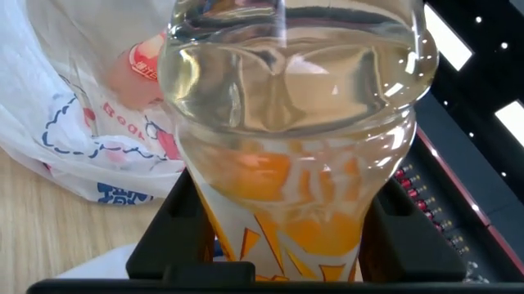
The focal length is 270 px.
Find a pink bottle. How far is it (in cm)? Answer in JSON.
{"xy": [132, 77], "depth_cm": 27.9}
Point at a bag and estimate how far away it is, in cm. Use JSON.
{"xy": [95, 145], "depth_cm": 17.0}
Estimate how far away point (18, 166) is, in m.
0.163
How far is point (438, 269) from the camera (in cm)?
6.3
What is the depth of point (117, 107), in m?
0.286
